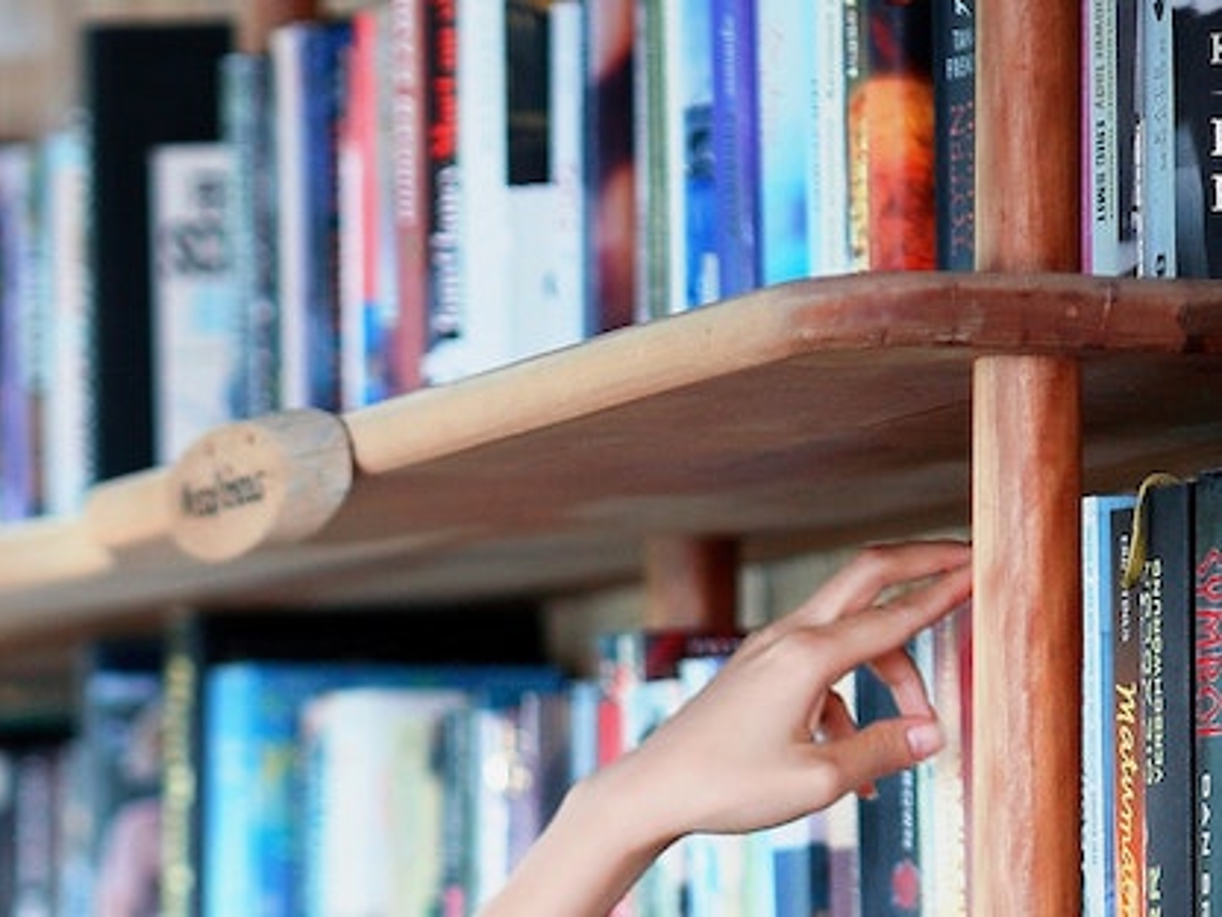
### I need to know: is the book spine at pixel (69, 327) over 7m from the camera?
nope

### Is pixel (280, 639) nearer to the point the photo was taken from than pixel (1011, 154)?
nope

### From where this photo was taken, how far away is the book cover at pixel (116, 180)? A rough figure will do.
2.9m

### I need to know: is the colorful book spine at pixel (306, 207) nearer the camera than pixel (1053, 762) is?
nope

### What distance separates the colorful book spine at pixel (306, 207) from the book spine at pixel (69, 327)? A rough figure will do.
0.4m

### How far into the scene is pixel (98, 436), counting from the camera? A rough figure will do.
2.9m

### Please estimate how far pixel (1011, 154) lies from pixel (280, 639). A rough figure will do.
0.9m

